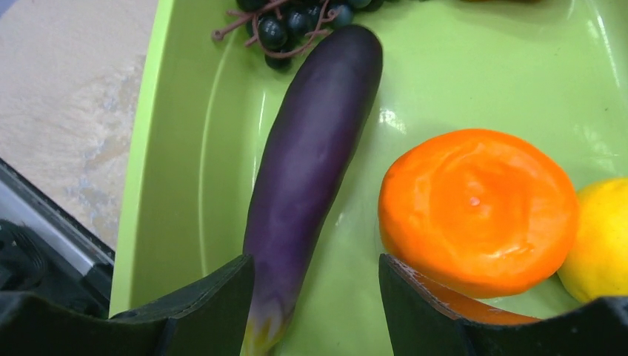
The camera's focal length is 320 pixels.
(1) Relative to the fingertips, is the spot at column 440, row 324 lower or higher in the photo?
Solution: lower
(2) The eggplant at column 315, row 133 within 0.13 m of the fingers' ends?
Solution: yes
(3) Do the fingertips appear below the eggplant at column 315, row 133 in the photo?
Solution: yes
